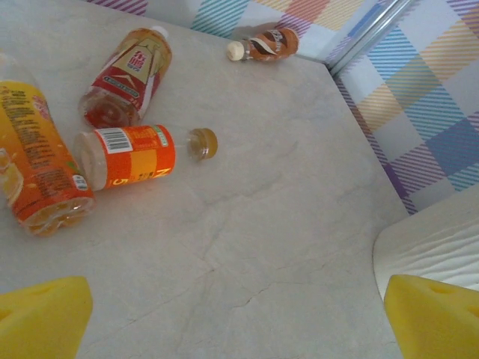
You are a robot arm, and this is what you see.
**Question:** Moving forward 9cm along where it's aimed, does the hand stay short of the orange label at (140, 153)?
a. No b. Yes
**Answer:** b. Yes

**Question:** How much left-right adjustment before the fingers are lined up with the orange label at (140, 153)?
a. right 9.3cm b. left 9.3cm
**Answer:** b. left 9.3cm

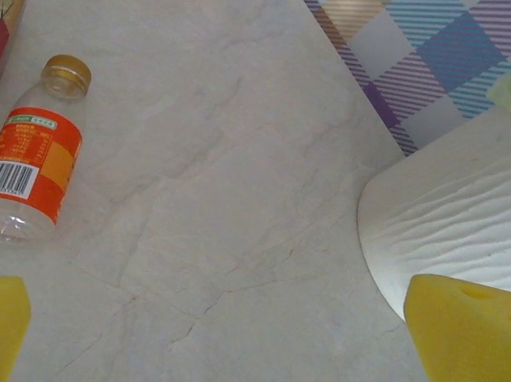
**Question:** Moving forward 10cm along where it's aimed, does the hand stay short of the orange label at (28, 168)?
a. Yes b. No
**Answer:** a. Yes

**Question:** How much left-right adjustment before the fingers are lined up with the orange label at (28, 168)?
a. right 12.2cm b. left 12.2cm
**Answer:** b. left 12.2cm

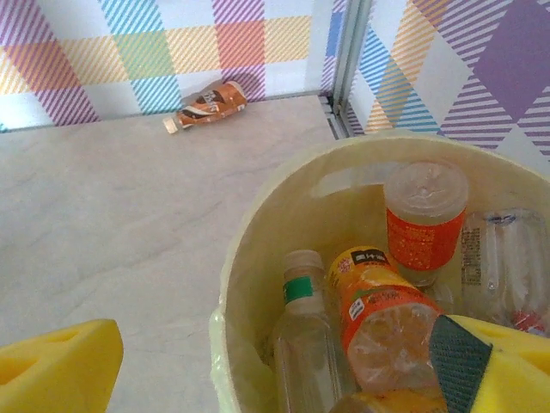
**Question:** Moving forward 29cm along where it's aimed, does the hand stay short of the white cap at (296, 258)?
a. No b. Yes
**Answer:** a. No

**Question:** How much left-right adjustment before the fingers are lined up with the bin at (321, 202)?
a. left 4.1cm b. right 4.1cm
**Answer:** b. right 4.1cm

